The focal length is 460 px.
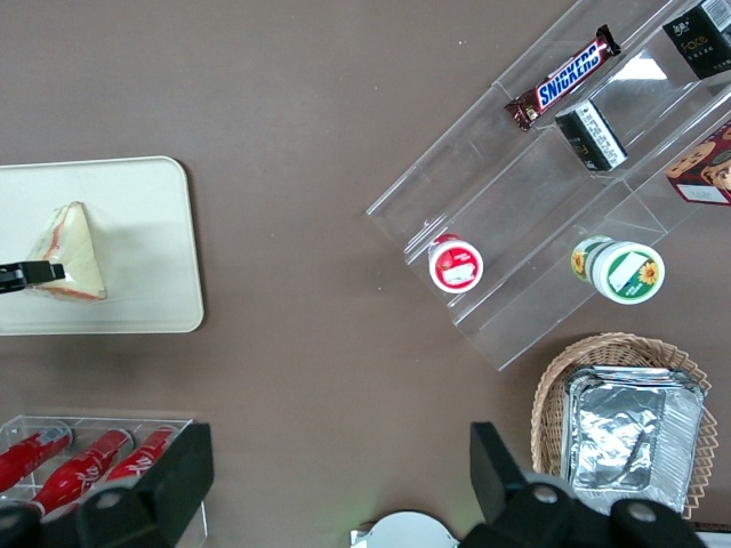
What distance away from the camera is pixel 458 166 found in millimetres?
586

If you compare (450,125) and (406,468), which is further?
(406,468)

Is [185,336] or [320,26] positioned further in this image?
[185,336]

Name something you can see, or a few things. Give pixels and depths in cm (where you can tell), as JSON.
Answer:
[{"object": "sandwich", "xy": [71, 255]}, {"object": "tray", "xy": [149, 228], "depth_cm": 63.8}]

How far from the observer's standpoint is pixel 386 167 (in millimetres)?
595

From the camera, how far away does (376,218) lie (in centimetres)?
61.0

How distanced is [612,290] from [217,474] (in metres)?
0.64

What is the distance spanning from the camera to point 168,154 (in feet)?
2.01

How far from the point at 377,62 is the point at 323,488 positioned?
0.62 metres

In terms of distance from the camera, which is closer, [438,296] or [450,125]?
[450,125]

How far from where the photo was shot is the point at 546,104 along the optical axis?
0.49 m

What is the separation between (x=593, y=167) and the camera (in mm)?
445

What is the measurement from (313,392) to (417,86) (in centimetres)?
44.9

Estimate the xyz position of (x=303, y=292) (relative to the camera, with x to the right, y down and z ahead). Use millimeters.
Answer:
(-98, 31, 641)

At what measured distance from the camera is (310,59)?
0.57m

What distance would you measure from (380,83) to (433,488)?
0.59m

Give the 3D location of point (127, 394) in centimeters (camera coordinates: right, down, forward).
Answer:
(-37.7, 19.1, 70.2)

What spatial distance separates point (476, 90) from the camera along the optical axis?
56.4 centimetres
